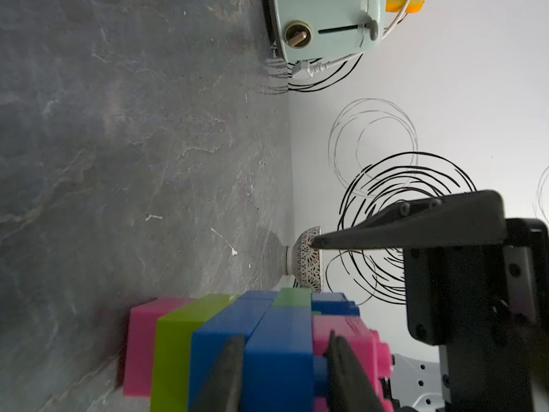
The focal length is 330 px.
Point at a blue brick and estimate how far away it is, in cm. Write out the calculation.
Position in the image: (278, 352)
Endpoints: (244, 380), (313, 380)
Apparent span = 313 - 244 = 69 px
True span ≈ 1.7 cm
Depth = focal length * true span / apparent span = 330 * 1.7 / 69 = 8.1 cm
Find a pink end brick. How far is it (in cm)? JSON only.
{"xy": [141, 336], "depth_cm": 13.7}
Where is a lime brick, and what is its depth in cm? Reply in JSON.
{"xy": [176, 326], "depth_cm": 11.6}
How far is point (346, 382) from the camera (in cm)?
7.2
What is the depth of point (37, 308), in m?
0.10
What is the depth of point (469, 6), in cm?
65.9
